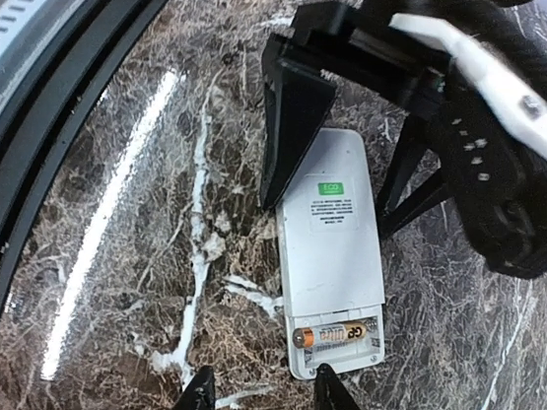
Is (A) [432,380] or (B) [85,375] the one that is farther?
(A) [432,380]

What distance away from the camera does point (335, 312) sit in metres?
0.167

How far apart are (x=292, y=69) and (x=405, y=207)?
0.097 m

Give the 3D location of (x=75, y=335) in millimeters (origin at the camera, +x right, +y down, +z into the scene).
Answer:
(-100, 66, 142)

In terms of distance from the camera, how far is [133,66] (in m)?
0.186

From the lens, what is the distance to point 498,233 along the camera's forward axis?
0.062 m

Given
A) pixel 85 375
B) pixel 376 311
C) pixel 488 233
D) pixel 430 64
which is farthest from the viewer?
pixel 376 311

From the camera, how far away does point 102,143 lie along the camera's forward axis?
170 millimetres

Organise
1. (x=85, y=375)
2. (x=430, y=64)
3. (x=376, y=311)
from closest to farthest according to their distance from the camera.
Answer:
(x=430, y=64), (x=85, y=375), (x=376, y=311)

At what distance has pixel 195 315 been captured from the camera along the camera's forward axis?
162 millimetres

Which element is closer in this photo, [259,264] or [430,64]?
[430,64]

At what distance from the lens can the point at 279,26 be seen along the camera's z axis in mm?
222

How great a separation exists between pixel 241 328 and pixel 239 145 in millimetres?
101

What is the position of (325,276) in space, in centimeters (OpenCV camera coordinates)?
(2.7, 3.6, 16.7)

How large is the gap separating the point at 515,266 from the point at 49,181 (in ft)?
0.670

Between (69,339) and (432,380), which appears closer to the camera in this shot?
(69,339)

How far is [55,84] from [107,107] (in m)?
0.042

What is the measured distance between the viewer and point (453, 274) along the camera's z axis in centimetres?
21.1

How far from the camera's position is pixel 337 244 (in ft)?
0.567

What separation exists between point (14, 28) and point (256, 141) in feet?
0.635

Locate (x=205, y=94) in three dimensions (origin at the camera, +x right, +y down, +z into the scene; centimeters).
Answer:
(-4.1, -6.7, 19.3)

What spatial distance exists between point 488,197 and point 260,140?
145mm

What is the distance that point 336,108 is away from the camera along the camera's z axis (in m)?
0.216
